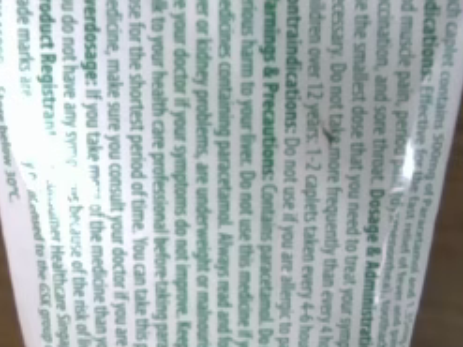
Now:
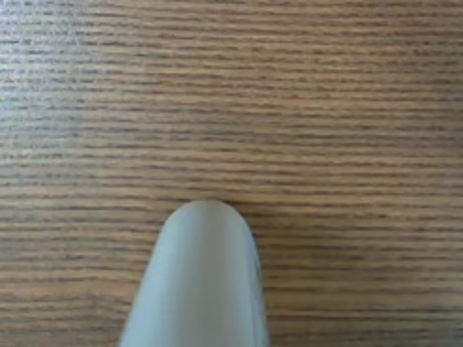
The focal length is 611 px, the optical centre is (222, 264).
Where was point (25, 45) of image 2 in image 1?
out of view
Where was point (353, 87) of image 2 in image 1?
out of view
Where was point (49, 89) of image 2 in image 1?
out of view
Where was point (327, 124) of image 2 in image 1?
out of view
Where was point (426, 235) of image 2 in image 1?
out of view
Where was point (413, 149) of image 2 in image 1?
out of view
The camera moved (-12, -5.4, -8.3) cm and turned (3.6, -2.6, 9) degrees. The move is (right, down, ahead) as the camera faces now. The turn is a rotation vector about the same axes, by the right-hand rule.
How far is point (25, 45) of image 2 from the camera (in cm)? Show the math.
In image 1: out of view, so can't triangulate
Estimated depth ≈ 14.7 cm
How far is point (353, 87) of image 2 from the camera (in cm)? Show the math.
In image 1: out of view, so can't triangulate
Estimated depth ≈ 15.0 cm
